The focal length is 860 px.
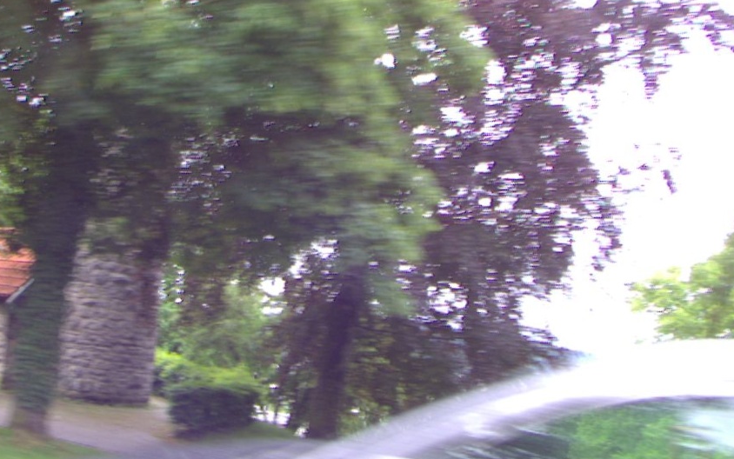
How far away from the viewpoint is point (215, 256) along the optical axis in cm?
1425

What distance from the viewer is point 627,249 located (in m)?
21.1

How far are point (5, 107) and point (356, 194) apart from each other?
3.90 m

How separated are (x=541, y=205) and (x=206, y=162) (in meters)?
7.83

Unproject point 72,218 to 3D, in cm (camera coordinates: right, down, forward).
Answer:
(-355, -15, 1007)

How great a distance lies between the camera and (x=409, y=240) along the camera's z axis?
33.4 ft

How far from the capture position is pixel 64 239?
999 centimetres

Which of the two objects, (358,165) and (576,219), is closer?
(358,165)

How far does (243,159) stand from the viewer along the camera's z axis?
12.1 metres

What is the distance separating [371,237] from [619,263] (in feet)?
40.7

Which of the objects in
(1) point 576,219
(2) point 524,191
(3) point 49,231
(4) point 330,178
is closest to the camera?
(4) point 330,178

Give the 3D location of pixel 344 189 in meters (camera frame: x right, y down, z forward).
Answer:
(-0.27, -0.41, 9.81)

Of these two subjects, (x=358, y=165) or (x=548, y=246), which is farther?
(x=548, y=246)

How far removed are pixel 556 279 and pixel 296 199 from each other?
9.52 metres

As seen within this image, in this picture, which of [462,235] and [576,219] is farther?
[576,219]

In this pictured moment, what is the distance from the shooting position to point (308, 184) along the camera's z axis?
9.39 metres

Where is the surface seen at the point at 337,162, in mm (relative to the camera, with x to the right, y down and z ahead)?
(-347, -670, 9445)

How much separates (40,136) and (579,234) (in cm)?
1047

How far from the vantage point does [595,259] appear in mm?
21892

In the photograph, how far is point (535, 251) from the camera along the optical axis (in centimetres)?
1804

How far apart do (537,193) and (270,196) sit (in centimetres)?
939

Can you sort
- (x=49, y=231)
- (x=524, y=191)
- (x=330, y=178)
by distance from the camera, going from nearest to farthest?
(x=330, y=178), (x=49, y=231), (x=524, y=191)

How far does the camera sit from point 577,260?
824 inches
